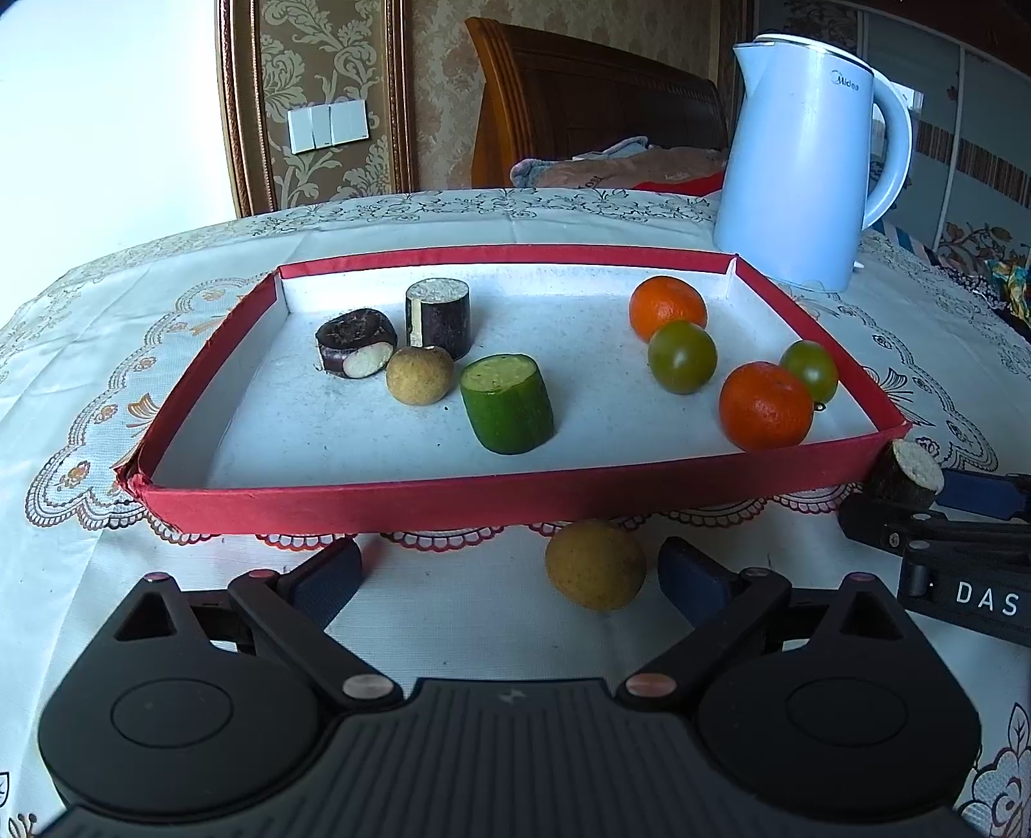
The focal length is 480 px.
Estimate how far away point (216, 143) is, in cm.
62.5
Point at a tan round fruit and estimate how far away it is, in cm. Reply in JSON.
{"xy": [419, 374], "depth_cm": 20.3}
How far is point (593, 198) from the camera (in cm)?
54.9
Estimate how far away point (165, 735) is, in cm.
4.0
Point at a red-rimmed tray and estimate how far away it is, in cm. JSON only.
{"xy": [452, 497], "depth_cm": 14.9}
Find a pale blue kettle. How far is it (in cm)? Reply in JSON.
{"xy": [799, 160], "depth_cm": 31.0}
